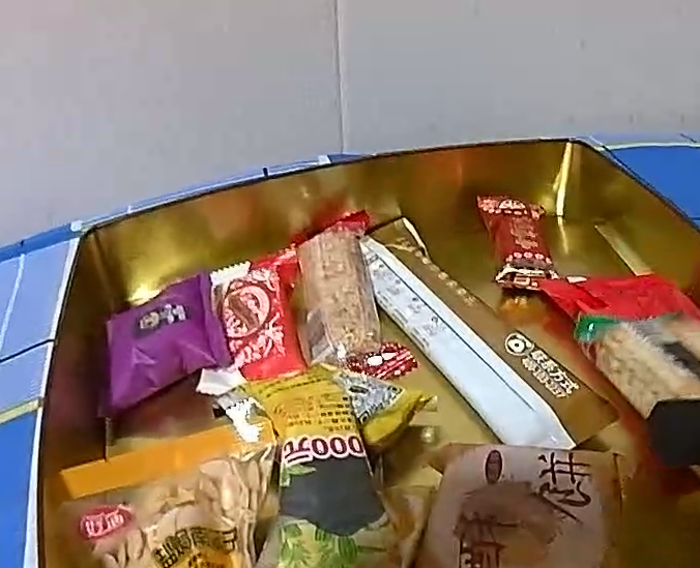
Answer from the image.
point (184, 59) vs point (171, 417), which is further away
Point (184, 59)
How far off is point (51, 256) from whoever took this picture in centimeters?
Roughly 40cm
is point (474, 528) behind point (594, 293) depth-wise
No
